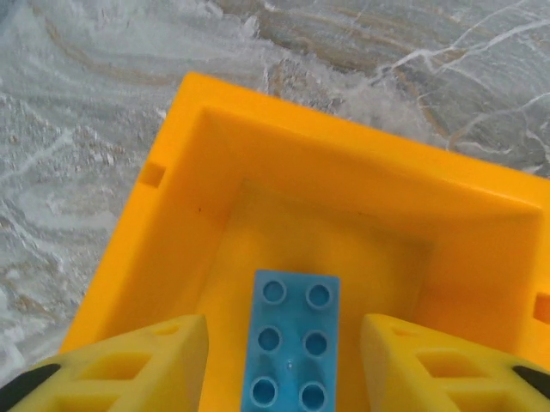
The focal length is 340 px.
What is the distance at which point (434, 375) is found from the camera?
7.1 centimetres

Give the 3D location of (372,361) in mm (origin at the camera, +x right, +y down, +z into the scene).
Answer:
(23, 38, 82)

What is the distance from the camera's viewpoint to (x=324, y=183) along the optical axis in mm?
129

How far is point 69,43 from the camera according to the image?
205 millimetres

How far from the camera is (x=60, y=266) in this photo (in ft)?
0.573

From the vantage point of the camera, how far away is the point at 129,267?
9.4 cm

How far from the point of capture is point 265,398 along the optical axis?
101 millimetres

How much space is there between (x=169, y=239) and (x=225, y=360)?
0.259 feet

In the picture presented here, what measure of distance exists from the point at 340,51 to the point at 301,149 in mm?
115

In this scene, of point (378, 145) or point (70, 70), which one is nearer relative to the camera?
point (378, 145)

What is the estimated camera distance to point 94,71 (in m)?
0.200

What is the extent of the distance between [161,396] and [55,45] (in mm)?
229

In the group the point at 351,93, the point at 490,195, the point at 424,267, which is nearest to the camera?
the point at 490,195

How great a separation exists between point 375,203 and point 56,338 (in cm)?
16.8

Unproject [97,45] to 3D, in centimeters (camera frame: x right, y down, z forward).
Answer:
(-11.1, -9.8, 20.4)

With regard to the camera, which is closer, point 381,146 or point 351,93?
point 381,146

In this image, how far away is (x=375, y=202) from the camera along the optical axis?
12.9 centimetres
